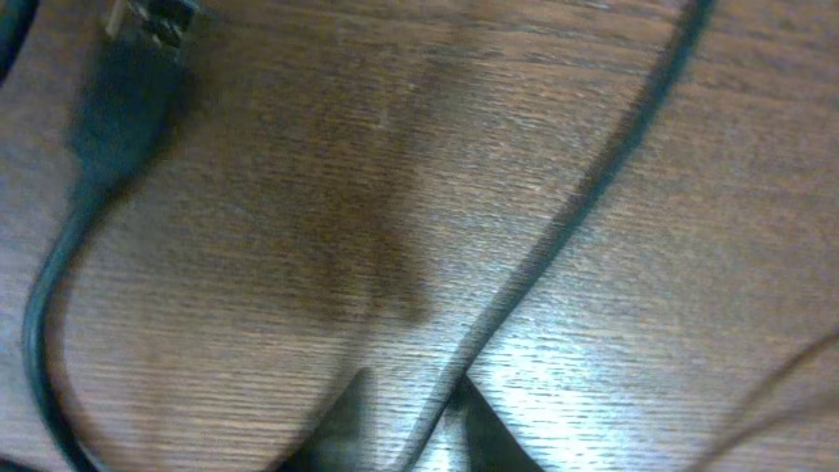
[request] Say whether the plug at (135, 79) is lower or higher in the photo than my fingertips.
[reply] In the photo, the plug at (135, 79) appears higher than the fingertips.
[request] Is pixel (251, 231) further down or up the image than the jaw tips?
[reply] In the image, pixel (251, 231) appears further up.
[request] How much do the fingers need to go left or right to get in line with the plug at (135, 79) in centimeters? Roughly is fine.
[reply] It comes to 6 cm to the left.
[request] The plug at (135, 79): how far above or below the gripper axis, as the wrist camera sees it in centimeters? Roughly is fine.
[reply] 6 cm up relative to the gripper axis.
